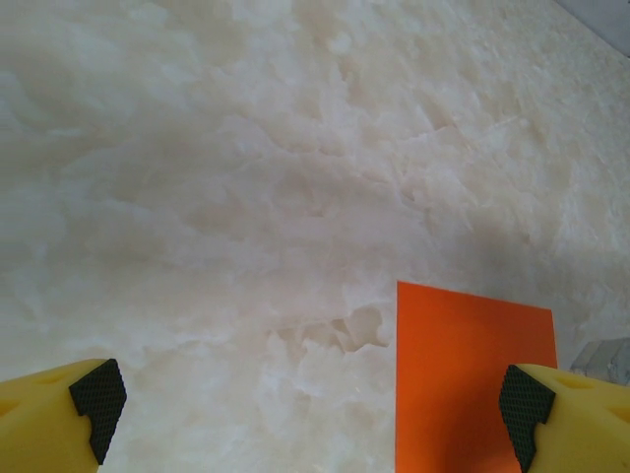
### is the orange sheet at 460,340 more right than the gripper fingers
yes

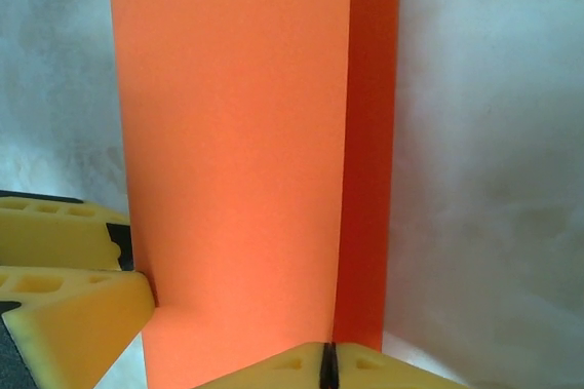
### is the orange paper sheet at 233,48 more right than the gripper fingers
no

